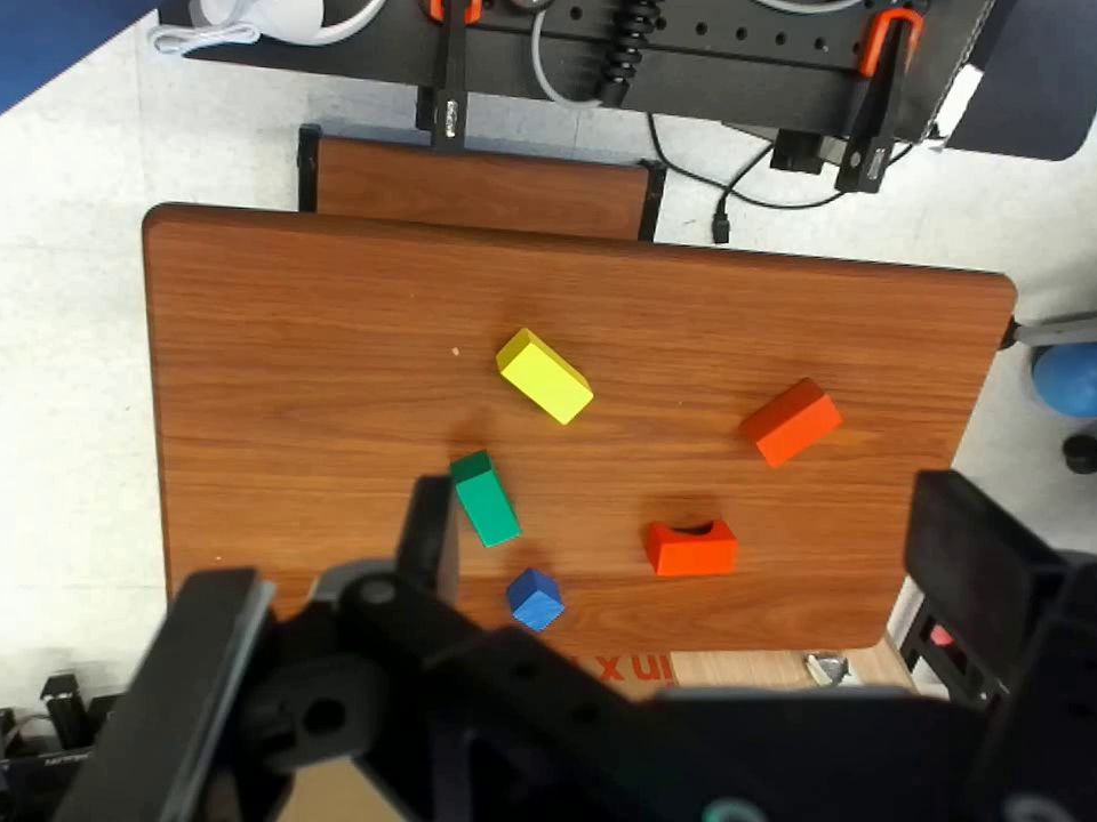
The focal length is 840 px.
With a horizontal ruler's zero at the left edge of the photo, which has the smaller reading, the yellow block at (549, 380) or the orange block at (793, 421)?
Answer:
the yellow block
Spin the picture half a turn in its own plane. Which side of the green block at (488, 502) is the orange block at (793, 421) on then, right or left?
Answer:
left
